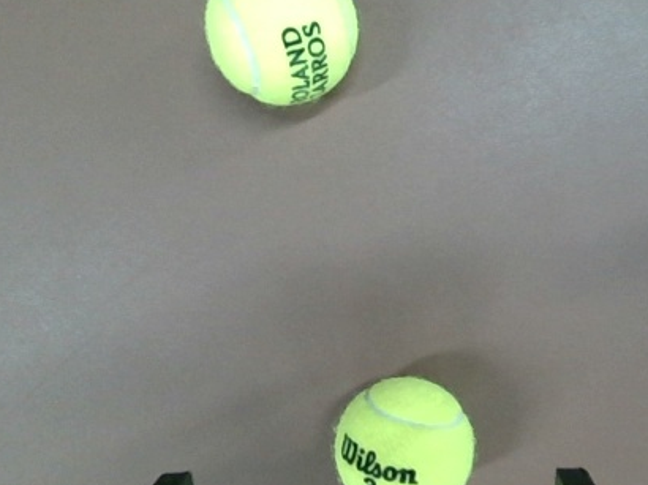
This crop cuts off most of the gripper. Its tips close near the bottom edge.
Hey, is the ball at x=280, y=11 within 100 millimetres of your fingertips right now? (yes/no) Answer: No
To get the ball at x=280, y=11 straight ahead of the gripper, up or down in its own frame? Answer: Up
